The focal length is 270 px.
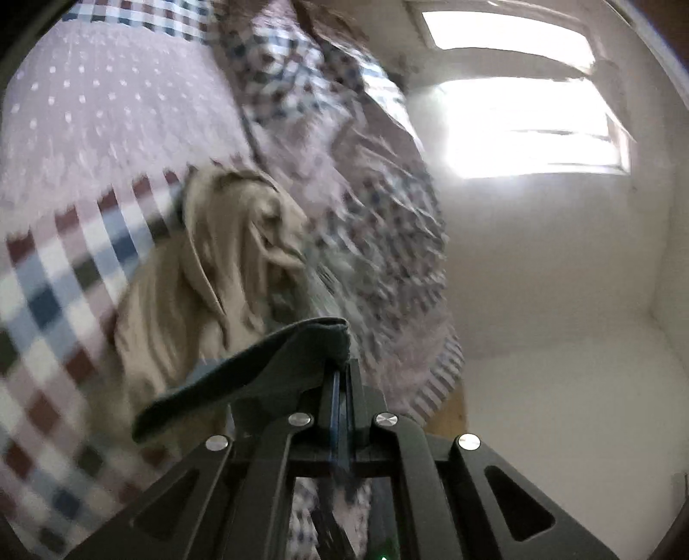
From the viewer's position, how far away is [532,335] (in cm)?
141.4

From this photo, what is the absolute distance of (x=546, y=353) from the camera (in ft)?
4.534

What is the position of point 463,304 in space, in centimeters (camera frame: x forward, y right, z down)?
(139.0, 70.7, 3.5)

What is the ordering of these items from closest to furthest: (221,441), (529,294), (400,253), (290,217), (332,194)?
(221,441) → (290,217) → (332,194) → (400,253) → (529,294)

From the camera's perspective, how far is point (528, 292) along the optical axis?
1260 mm

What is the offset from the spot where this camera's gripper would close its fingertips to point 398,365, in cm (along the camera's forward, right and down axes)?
(79.0, 21.4, 20.8)

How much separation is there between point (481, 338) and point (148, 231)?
5.685ft

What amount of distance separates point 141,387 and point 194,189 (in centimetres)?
22.3

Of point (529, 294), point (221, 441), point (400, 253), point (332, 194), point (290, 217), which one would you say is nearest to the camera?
point (221, 441)

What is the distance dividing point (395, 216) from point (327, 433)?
0.715 m

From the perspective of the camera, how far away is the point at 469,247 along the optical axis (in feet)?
3.935

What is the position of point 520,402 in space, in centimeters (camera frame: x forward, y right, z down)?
(119.3, 105.9, 60.9)

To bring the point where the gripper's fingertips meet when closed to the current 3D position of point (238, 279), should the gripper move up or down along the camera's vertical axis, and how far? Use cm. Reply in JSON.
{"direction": "up", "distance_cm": 5.4}

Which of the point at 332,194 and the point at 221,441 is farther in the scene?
the point at 332,194

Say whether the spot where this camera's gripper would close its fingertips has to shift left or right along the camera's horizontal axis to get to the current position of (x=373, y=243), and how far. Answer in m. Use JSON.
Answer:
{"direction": "right", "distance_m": 0.094}

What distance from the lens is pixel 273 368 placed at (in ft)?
0.368

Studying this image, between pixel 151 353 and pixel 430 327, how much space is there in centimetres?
98.5

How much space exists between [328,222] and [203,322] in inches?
15.59

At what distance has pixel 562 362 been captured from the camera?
1264 mm

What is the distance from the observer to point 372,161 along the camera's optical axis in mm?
625

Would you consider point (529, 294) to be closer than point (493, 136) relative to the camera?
No

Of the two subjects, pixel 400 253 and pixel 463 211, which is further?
pixel 463 211

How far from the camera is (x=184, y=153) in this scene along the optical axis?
249mm

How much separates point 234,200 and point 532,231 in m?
1.398

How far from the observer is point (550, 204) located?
38.17 inches

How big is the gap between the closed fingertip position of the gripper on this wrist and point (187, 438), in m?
0.164

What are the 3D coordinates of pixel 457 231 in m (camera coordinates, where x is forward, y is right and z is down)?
(1.169, 0.578, -0.325)
